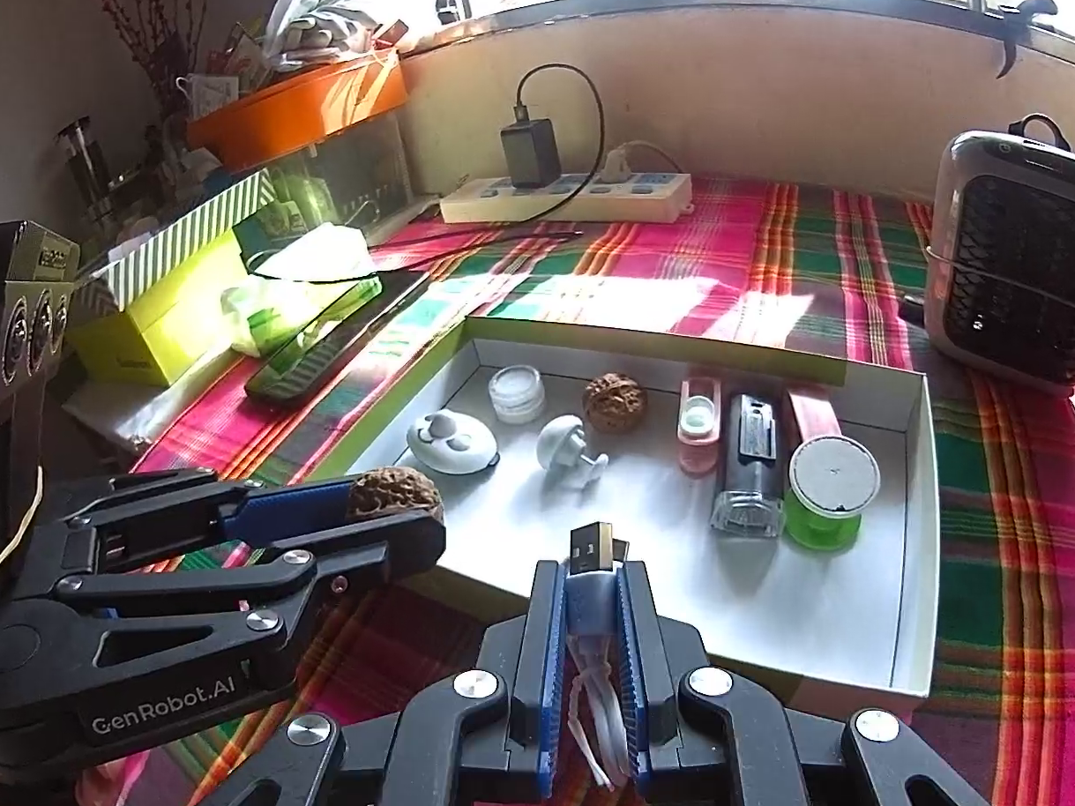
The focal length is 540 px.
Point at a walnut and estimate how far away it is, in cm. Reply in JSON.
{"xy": [614, 400], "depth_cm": 24.1}
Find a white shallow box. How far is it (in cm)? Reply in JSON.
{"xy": [834, 630], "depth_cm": 16.6}
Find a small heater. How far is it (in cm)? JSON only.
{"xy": [1030, 249], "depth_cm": 18.4}
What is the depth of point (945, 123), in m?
0.366
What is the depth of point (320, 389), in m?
0.335
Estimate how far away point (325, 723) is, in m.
0.066
